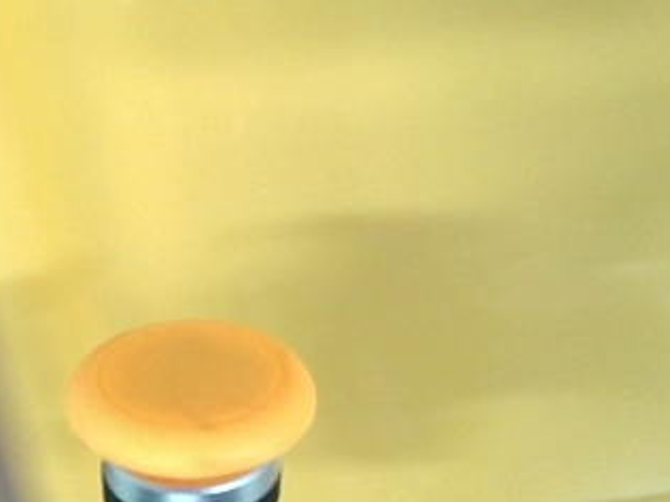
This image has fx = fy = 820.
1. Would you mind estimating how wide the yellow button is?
About 3.9cm.
